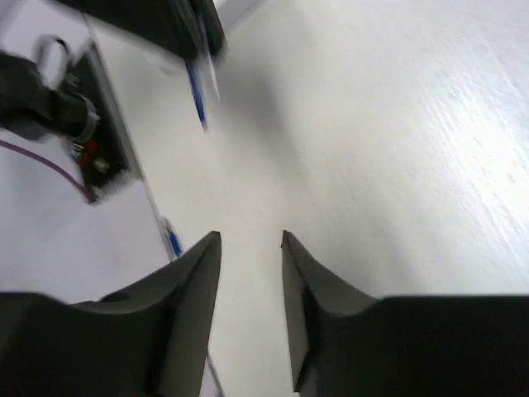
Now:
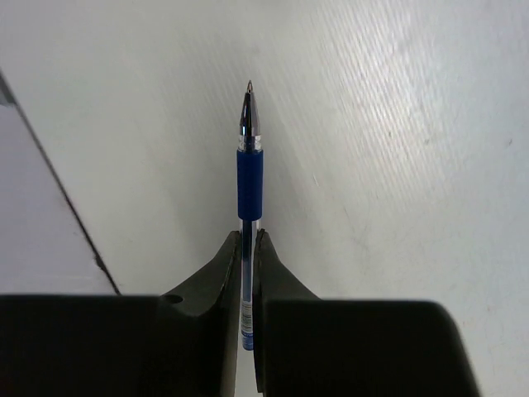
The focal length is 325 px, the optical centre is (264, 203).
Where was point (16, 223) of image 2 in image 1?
[133, 257]
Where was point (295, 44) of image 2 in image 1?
[306, 119]
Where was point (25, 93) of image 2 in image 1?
[148, 170]
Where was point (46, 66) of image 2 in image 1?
[161, 153]
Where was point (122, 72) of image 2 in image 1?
[202, 151]
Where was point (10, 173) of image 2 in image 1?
[134, 222]
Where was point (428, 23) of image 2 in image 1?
[396, 92]
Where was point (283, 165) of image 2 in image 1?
[303, 204]
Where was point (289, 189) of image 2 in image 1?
[309, 222]
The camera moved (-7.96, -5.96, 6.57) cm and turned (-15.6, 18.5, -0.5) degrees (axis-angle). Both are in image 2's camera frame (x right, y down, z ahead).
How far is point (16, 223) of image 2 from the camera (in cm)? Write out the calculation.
Match in image 1: (133, 257)
Lens distortion: small
With the camera's turn undone = (133, 257) rotated by (15.6, -18.5, 0.5) degrees = (-12, 167)
Parallax in y = 167 - 223 = -56 px
Pixels from centre = 167 - 203 = -36 px
Depth = (focal length * move down - pixels from centre * move ahead) / parallax = (325 * (-5.96) - (-36) * 6.57) / (-56) = (-1937 - (-236.52)) / (-56) = -1700.48 / (-56) = 30.4 cm
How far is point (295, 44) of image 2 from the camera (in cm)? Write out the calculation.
Match in image 1: (306, 119)
Lens distortion: small
With the camera's turn undone = (306, 119) rotated by (15.6, -18.5, 0.5) degrees = (199, 12)
Parallax in x = 199 - 295 = -96 px
Pixels from centre = 199 - 264 = -65 px
Depth = (focal length * move right - pixels from centre * move ahead) / parallax = (325 * (-7.96) - (-65) * 6.57) / (-96) = (-2587 - (-427.05)) / (-96) = -2159.95 / (-96) = 22.5 cm
